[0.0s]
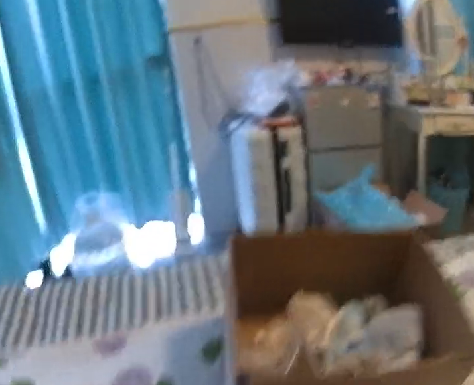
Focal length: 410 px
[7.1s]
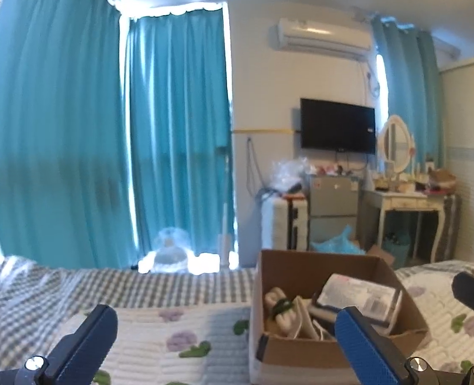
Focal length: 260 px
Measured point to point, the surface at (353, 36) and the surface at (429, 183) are 142 cm apart.
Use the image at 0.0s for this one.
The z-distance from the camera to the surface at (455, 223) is 196 cm.
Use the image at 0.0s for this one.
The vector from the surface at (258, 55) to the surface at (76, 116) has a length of 99 cm.
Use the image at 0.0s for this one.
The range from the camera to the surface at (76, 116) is 203 cm.
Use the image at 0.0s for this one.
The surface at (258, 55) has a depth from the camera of 202 cm.
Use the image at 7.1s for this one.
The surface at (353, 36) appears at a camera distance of 183 cm.
